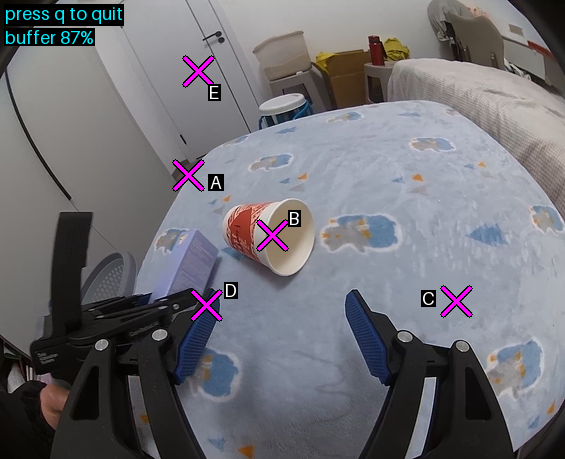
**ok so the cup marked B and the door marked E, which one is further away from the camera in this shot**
door

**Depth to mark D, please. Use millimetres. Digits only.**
98

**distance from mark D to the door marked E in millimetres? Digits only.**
1905

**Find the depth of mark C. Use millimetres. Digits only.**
136

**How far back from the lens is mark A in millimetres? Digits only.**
1743

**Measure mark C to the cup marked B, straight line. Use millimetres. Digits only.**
177

